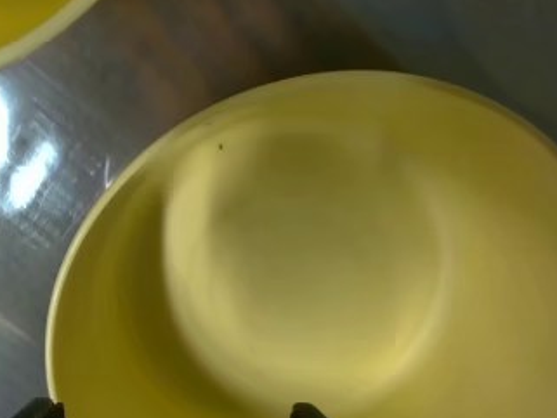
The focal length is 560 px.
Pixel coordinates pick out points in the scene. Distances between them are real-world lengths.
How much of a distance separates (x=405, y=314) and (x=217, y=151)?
76 mm

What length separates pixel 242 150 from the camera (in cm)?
15.6

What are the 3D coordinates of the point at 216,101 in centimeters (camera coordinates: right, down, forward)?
(-1.7, -2.9, 15.2)

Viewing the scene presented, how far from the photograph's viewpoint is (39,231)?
149 mm

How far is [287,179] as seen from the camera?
0.529ft

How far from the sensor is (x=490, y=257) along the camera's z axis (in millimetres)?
168

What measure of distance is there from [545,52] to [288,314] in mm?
99

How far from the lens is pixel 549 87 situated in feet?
0.563

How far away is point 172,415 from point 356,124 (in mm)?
97

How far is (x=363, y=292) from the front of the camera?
0.175 m

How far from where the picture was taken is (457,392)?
170mm

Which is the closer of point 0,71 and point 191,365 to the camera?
point 0,71

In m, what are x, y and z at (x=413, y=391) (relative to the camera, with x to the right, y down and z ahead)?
(0.040, 0.055, 0.177)

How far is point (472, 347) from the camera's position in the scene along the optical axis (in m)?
0.172

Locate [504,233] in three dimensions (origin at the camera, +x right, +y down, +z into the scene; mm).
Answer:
(59, 7, 163)

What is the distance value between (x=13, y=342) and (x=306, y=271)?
9.0cm

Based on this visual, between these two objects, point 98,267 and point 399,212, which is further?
point 399,212

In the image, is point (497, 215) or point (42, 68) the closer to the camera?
point (42, 68)

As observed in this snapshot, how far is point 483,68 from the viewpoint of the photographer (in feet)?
0.545
